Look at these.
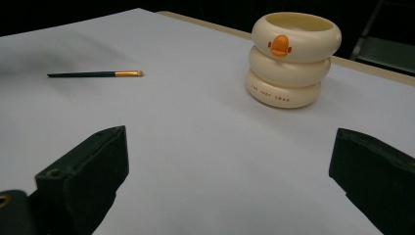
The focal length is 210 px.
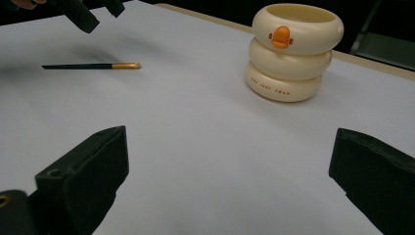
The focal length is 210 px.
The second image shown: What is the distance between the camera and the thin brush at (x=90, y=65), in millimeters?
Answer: 337 millimeters from the camera.
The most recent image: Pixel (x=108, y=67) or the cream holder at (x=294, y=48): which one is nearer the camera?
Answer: the cream holder at (x=294, y=48)
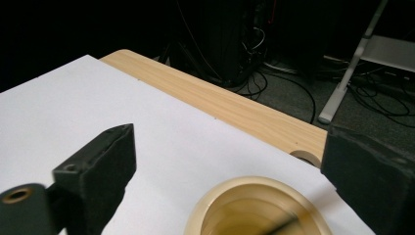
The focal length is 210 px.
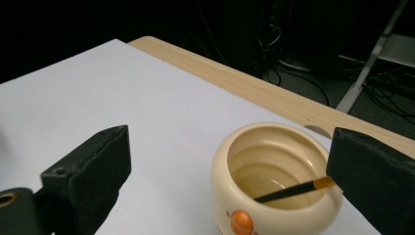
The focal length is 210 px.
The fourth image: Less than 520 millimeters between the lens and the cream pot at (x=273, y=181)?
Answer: Yes
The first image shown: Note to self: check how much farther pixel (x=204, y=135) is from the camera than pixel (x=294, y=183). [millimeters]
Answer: Looks like 47 millimeters.
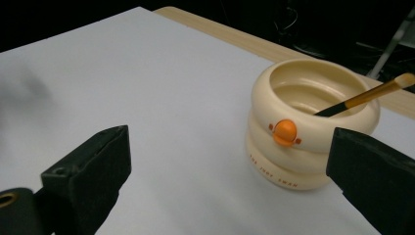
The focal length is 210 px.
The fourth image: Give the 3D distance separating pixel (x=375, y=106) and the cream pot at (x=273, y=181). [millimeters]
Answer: Close to 1539 millimeters.
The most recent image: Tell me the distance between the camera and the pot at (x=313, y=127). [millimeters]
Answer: The camera is 153 millimeters from the pot at (x=313, y=127).
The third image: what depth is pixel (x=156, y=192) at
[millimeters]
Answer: It's roughly 265 millimeters from the lens.
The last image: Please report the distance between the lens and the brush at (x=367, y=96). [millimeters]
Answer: I'd estimate 152 millimeters.
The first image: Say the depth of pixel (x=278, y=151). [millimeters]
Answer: The camera is 225 millimeters from pixel (x=278, y=151).
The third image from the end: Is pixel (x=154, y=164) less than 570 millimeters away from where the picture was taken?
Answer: Yes
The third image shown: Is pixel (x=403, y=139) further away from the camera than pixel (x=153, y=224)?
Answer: Yes
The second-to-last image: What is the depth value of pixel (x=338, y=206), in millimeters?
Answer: Its depth is about 150 millimeters.
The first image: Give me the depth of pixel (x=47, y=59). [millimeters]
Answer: 390 millimeters from the camera.
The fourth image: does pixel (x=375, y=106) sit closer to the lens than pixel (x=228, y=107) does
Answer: No
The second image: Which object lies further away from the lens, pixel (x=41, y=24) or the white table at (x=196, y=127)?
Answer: Pixel (x=41, y=24) is farther.
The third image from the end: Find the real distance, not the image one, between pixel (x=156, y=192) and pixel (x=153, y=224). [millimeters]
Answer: The distance is about 39 millimeters.
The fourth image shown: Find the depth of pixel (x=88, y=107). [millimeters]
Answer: About 381 millimeters.
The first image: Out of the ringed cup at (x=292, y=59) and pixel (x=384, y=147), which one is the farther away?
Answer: The ringed cup at (x=292, y=59) is deeper.
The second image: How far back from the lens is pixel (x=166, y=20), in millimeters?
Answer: 518 millimeters.
